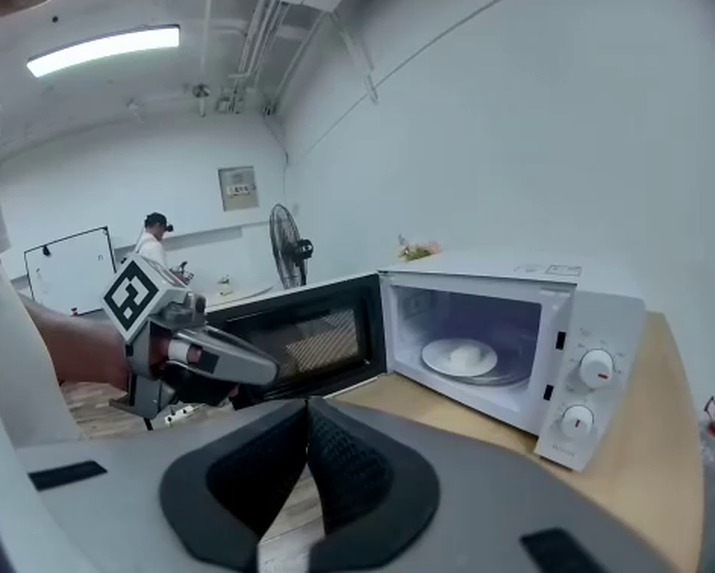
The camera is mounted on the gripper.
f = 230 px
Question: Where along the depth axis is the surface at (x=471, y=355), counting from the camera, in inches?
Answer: approximately 17.2 inches

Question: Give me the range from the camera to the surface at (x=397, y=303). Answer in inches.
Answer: approximately 19.5 inches

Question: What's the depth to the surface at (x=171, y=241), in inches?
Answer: approximately 73.8 inches

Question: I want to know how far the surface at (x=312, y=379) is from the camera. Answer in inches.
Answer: approximately 17.4 inches

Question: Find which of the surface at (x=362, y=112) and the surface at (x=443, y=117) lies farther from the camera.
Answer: the surface at (x=362, y=112)

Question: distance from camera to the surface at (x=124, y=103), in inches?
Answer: approximately 45.4 inches

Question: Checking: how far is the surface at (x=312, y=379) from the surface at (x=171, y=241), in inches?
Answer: approximately 95.2 inches

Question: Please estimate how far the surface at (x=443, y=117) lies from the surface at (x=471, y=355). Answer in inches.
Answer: approximately 48.0 inches

